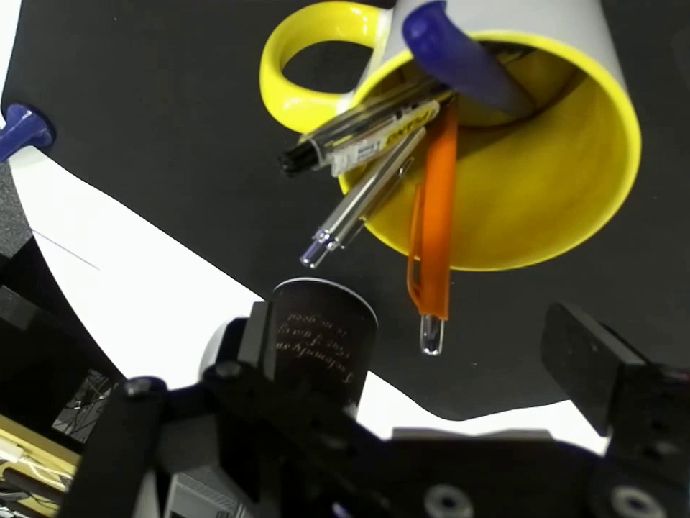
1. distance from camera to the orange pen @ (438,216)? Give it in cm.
Approximately 17.4 centimetres
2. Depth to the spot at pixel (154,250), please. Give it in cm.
Approximately 39.8 centimetres
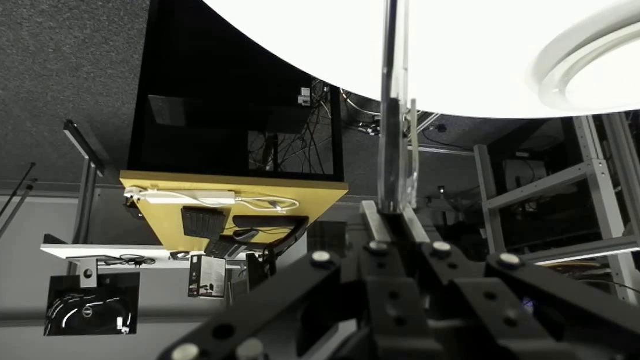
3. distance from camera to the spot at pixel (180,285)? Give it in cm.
Approximately 330.0 centimetres
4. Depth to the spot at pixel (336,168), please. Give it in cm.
Approximately 117.9 centimetres
